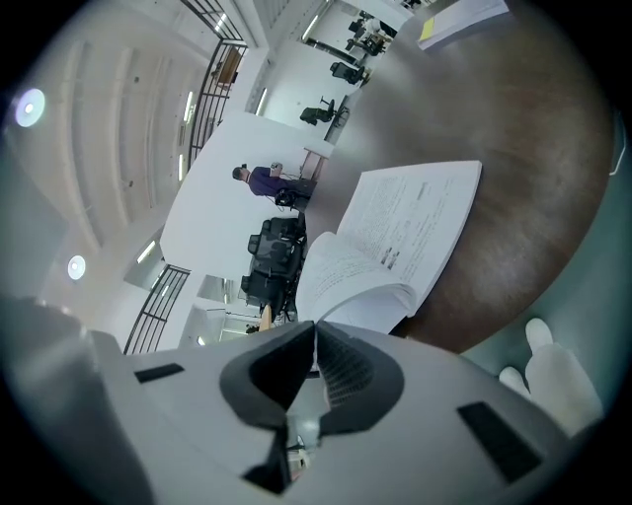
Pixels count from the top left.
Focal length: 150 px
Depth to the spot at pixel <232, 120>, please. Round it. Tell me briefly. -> Maybe 1.8 metres.
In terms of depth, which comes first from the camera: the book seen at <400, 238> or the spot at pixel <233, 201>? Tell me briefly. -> The book seen at <400, 238> sits closer.
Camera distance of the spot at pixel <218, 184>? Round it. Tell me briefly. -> It's 2.3 metres away.
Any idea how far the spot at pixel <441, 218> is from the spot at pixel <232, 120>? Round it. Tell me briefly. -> It's about 3.0 metres.
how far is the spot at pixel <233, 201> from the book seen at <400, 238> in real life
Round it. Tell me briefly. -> Somewhere around 3.0 metres.
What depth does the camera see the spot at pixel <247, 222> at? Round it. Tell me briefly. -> Roughly 2.8 metres.
